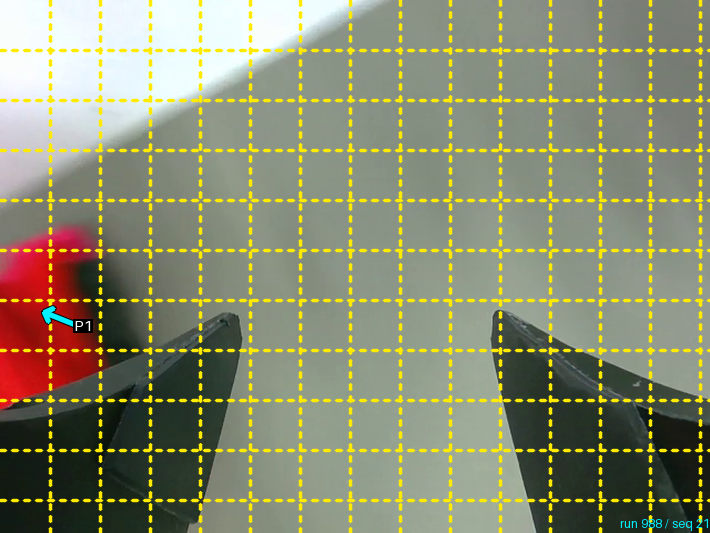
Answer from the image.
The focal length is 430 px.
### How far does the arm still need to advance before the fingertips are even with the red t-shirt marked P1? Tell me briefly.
Around 10.0 centimetres forward.

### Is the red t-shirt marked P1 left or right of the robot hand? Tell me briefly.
Left, no doubt.

